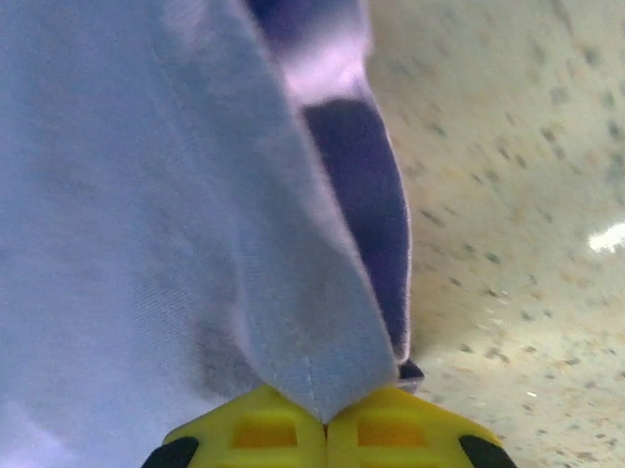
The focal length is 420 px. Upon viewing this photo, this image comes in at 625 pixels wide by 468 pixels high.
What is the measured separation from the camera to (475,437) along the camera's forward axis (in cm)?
6.2

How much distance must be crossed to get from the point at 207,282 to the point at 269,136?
42mm

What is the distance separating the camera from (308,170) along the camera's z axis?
82 millimetres

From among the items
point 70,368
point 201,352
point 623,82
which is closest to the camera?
point 623,82

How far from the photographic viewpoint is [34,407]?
0.481 feet

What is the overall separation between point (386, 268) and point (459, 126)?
0.032 meters

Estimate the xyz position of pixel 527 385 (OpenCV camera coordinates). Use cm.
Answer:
(4.9, 3.5, 9.4)

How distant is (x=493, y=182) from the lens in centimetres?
7.9

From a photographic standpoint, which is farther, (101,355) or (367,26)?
(101,355)

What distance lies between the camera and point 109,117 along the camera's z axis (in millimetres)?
98

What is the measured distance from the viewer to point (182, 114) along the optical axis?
0.285 feet

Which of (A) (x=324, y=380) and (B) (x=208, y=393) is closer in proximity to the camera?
(A) (x=324, y=380)

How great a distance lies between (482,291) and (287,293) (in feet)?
0.137

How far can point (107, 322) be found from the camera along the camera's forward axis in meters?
0.123

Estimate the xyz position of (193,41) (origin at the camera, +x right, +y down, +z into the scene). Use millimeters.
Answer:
(-23, -37, 80)

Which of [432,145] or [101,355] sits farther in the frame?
[101,355]

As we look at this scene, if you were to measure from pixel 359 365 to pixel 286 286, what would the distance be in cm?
2.0

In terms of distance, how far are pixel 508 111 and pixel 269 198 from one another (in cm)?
4.7

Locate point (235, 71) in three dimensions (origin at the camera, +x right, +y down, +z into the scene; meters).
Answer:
(-0.015, -0.031, 0.079)

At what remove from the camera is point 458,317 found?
0.093 meters

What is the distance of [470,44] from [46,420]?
6.84 inches

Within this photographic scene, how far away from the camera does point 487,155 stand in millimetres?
78

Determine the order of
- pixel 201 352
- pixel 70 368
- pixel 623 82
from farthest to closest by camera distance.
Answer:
pixel 70 368
pixel 201 352
pixel 623 82
